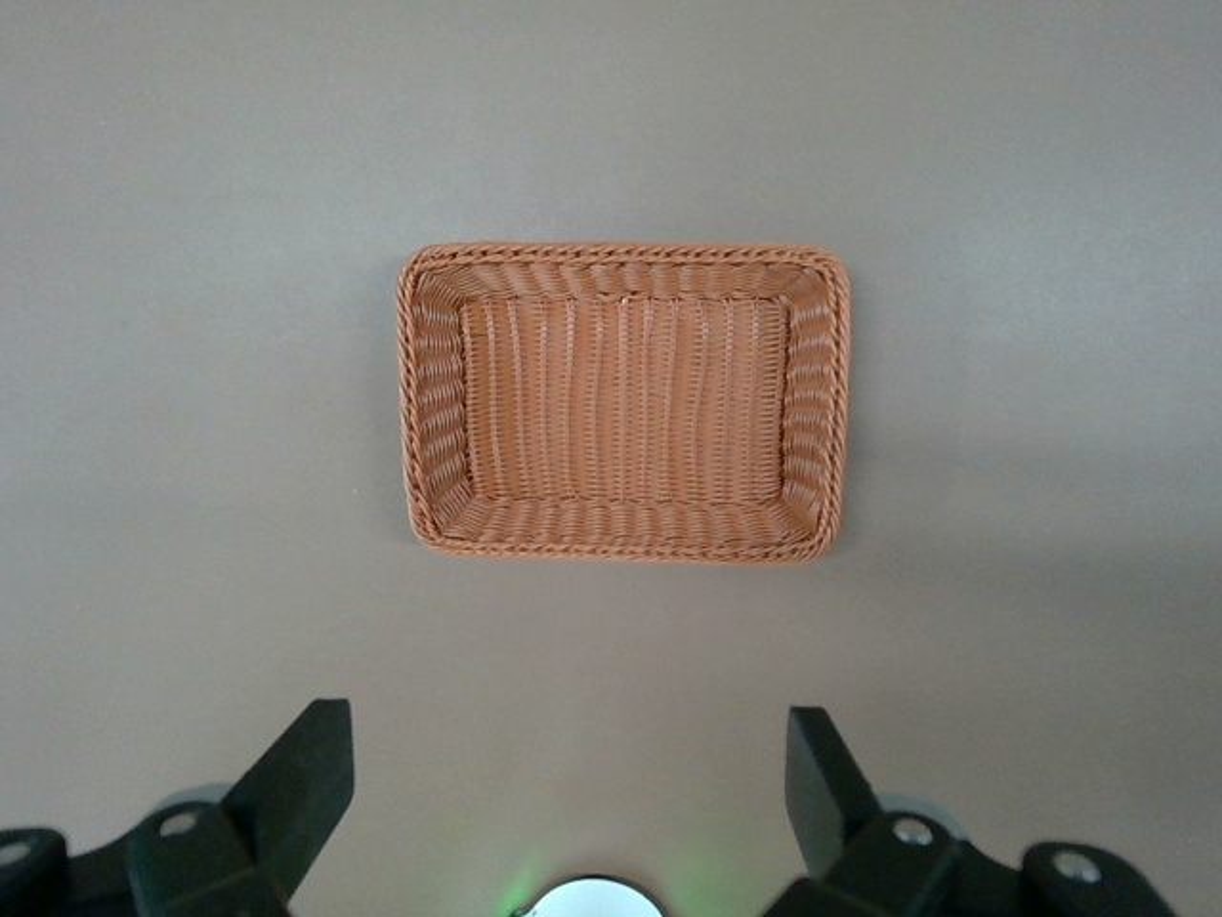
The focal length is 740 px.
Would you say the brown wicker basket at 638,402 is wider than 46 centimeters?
no

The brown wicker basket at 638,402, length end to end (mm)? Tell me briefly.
The maximum extent of the brown wicker basket at 638,402 is roughly 342 millimeters.

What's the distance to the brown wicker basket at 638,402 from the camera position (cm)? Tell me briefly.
The brown wicker basket at 638,402 is at a depth of 63.4 centimeters.

